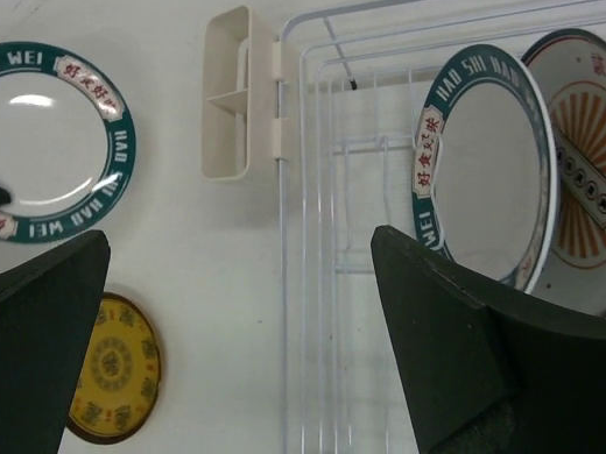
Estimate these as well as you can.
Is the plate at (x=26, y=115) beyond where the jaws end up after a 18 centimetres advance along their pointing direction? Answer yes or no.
Yes
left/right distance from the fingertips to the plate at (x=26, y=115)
My estimate is 20.6 centimetres left.
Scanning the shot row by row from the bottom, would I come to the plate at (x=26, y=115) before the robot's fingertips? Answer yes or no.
No.
